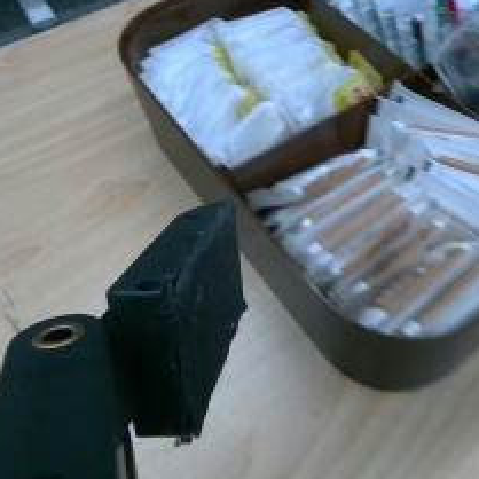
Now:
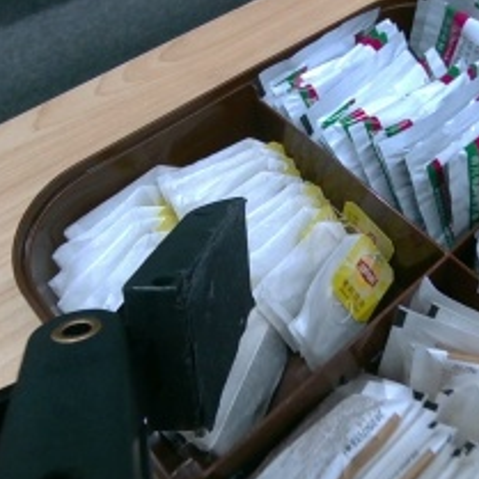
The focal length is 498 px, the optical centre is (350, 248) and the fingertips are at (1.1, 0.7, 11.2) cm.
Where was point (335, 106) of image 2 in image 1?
out of view
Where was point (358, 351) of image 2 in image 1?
[342, 128]
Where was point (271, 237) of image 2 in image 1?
[293, 64]
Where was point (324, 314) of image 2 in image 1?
[325, 111]
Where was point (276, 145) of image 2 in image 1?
[303, 14]
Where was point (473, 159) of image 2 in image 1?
[441, 9]
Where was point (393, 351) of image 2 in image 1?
[370, 135]
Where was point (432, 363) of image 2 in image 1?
[394, 131]
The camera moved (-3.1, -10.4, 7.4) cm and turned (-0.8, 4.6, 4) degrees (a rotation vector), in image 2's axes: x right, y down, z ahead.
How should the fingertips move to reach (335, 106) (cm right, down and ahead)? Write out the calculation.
Match in image 1: out of view, so can't triangulate
Depth ≈ 23.6 cm
Right of the camera = (x - centre x) · depth / focal length = (335 - 350) · 23.6 / 498 = -0.7 cm
Down from the camera = (y - centre y) · depth / focal length = (106 - 248) · 23.6 / 498 = -6.7 cm
From the fingertips = (right, down, depth) - fingertips = (-0.7, -6.7, 23.6) - (1.1, 0.7, 11.2) = (-1.8, -7.4, 12.4) cm
If I closed now, would that point be between the fingertips? no
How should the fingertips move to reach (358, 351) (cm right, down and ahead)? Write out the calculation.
Match in image 1: (342, 128)
Lens distortion: small
With the camera's turn undone = (342, 128) rotated by (0.8, -4.6, -4) degrees = (293, 122)
Disparity in y = 122 - 351 = -229 px
Pixels from centre = 122 - 248 = -126 px
Depth = (focal length · move down - pixels from centre · move ahead) / disparity = (498 · (-10.4) - (-126) · 7.4) / (-229) = (-5179.2 - (-932.4)) / (-229) = -4246.8 / (-229) = 18.5 cm
Right of the camera = (x - centre x) · depth / focal length = (358 - 350) · 18.5 / 498 = 0.3 cm
Down from the camera = (y - centre y) · depth / focal length = (351 - 248) · 18.5 / 498 = 3.8 cm
From the fingertips = (right, down, depth) - fingertips = (0.3, 3.8, 18.5) - (1.1, 0.7, 11.2) = (-0.8, 3.1, 7.3) cm
If I closed now, would that point be between the fingertips? no
